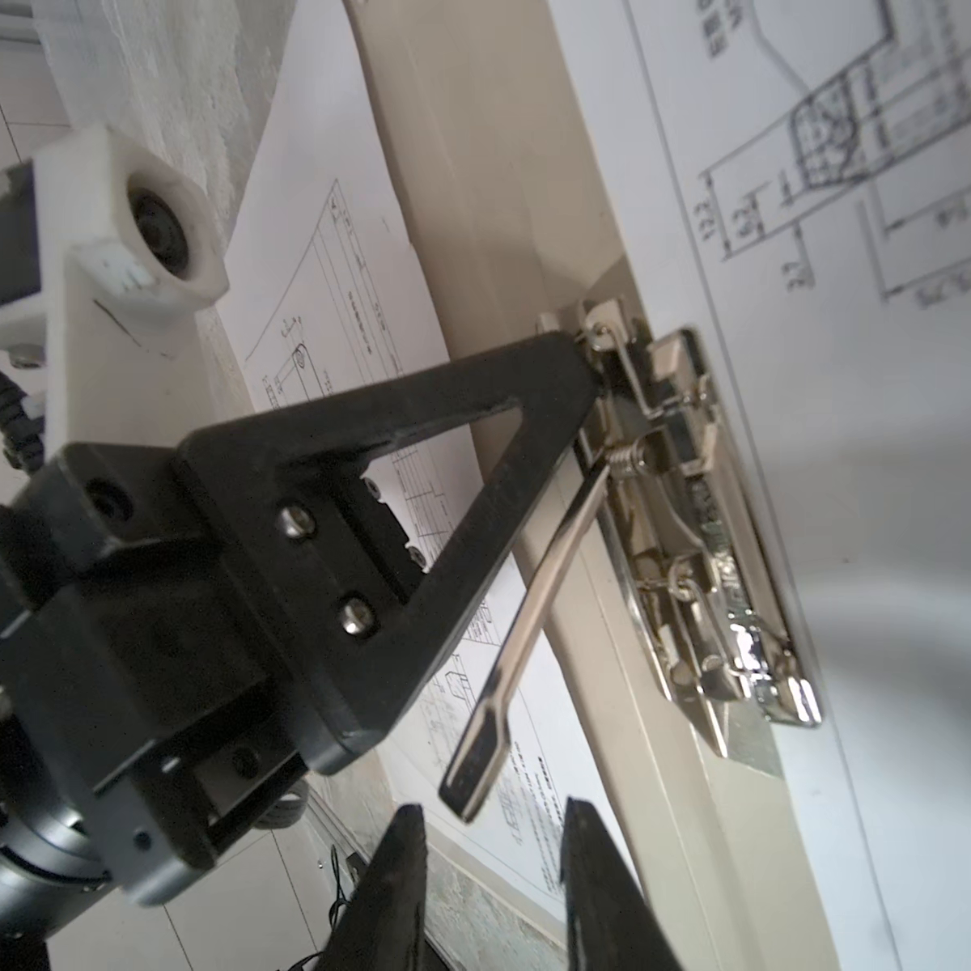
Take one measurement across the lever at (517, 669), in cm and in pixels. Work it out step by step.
Real span ≈ 7.5 cm
Opposite edges: (455, 812), (609, 460)
Span in pixels = √((609 - 455)² + (812 - 460)²) = 384 px
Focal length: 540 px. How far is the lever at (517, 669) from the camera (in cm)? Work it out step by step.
Distance from the camera = focal length × real span / span in pixels = 540 × 7.5 / 384 = 10.5 cm
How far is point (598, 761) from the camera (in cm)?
16.7
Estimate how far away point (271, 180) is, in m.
0.22
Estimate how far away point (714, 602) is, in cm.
11.5
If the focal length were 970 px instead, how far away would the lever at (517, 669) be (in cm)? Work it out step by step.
Distance from the camera = focal length × real span / span in pixels = 970 × 7.5 / 384 = 18.9 cm
